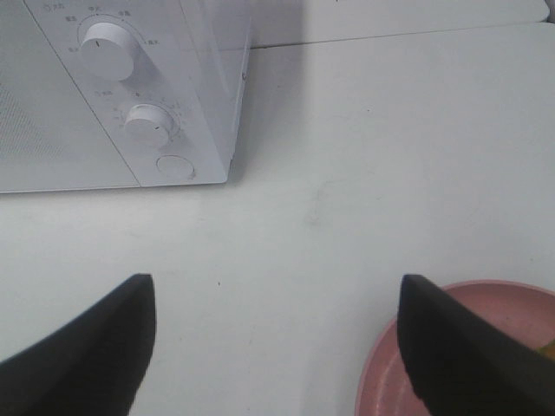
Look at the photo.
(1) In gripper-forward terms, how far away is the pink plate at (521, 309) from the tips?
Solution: roughly 16.6 cm
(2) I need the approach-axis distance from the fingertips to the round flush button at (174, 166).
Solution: roughly 29.8 cm
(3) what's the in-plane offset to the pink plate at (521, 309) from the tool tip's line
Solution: right by 18.4 cm; down by 12.5 cm
